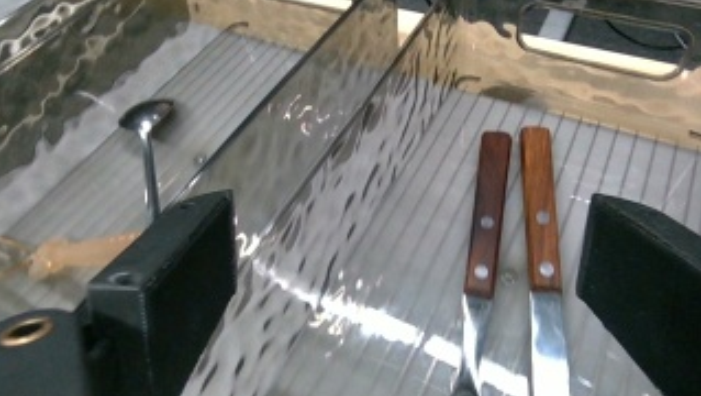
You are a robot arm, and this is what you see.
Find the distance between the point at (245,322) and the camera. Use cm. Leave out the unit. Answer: 17.5
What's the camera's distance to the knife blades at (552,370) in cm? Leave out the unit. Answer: 19.6
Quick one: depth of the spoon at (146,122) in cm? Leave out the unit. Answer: 29.6
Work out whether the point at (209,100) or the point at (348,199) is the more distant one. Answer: point at (209,100)
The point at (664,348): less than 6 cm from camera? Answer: No
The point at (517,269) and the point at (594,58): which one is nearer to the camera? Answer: point at (517,269)
